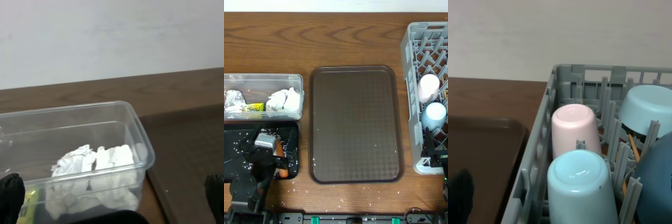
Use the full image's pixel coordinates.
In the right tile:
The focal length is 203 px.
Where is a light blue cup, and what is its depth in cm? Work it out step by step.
Location: (579, 183)
Edge pixels: (547, 186), (611, 186)
Size in pixels = 611 − 547 = 64 px
True size ≈ 5.7 cm
Depth = focal length × true size / size in pixels = 203 × 5.7 / 64 = 18.1 cm
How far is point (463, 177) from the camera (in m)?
0.09
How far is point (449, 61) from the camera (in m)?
0.62
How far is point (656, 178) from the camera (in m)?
0.19
